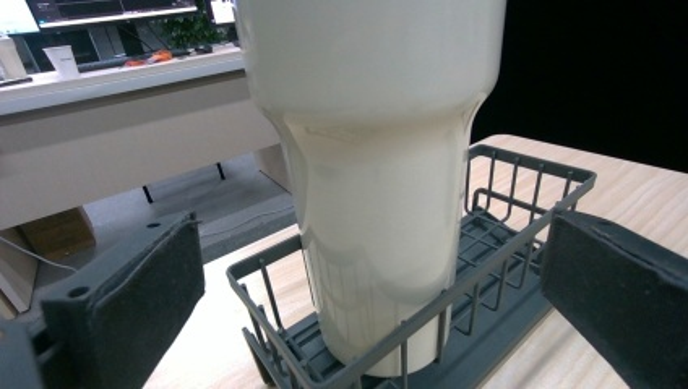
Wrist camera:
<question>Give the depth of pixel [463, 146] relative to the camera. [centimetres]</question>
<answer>13.7</answer>
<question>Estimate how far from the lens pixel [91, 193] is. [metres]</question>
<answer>1.251</answer>
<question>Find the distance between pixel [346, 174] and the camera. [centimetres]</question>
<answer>12.7</answer>
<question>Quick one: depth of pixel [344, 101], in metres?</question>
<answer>0.106</answer>
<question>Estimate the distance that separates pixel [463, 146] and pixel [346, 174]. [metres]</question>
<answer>0.048</answer>
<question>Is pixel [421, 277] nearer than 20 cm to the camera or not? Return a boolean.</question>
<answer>true</answer>
